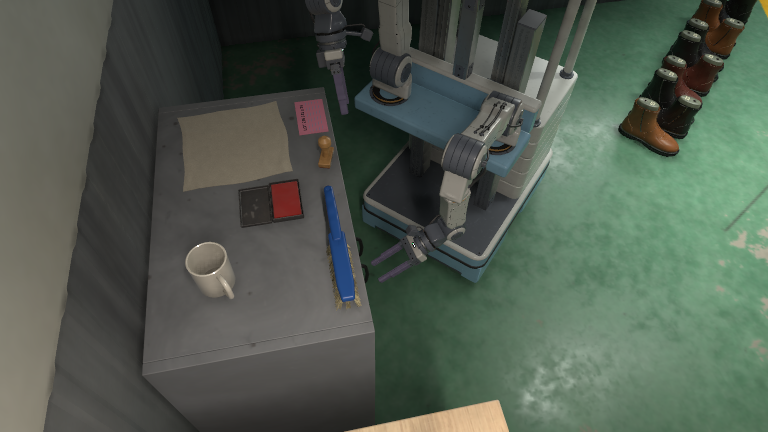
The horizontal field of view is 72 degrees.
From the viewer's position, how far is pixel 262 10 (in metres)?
2.917

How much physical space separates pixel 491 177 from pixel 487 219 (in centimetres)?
20.2

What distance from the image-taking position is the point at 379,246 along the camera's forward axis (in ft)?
7.392

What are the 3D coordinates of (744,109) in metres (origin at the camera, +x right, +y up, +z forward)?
(1.881, 0.556, 2.780)

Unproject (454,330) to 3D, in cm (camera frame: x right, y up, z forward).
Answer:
(26.9, -43.7, 203.3)

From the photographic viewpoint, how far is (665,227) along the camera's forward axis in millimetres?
2328

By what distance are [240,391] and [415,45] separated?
2.387 m

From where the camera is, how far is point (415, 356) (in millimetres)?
1970

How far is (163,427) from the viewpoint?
109.4cm

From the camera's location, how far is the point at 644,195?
243.3 centimetres

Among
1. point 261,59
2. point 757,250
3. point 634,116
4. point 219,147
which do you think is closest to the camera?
point 219,147

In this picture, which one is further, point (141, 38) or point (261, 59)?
point (261, 59)

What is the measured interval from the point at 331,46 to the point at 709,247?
1919mm

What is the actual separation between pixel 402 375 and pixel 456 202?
0.887 meters

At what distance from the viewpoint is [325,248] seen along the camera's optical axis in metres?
1.179

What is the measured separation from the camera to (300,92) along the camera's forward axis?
1.481 metres

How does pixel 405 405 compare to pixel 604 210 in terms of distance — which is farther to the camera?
pixel 604 210

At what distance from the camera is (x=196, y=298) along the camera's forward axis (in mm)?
1103

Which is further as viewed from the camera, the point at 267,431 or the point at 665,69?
the point at 665,69

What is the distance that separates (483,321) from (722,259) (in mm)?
1075

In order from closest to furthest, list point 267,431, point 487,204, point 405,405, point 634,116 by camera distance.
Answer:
point 267,431, point 405,405, point 487,204, point 634,116

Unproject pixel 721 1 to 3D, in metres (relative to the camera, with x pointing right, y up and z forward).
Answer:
(1.941, 1.234, 3.064)

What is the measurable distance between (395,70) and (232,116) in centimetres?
48.8
